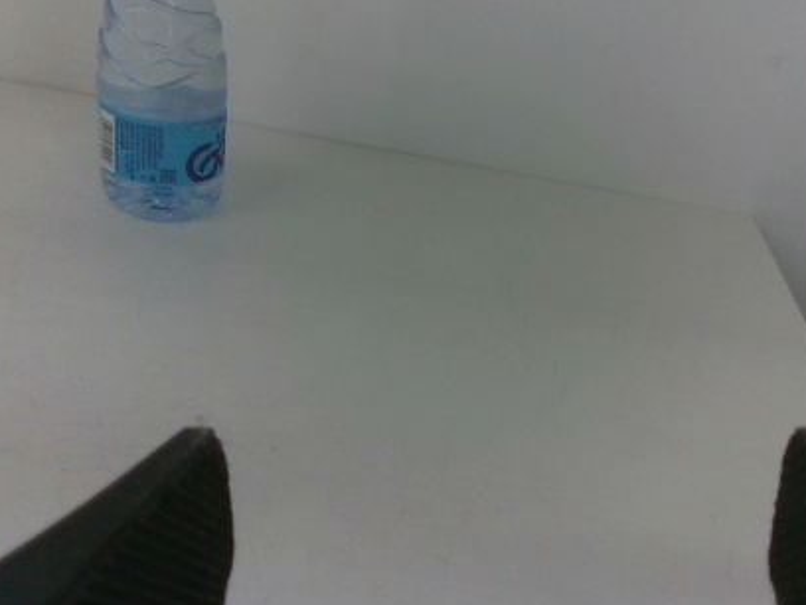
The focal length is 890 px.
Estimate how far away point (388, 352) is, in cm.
43.2
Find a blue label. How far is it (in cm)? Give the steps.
Pixel: (155, 151)
Edges: (159, 182), (163, 123)
Apparent span = sqrt((163 - 159)**2 + (182 - 123)**2) = 59 px
Real span ~ 3.3 cm
Distance from the camera = focal length * real span / apparent span = 890 * 3.3 / 59 = 49.8 cm
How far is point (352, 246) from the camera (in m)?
0.514
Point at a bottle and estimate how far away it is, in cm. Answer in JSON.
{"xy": [161, 50], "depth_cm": 45.8}
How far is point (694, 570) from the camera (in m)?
0.351
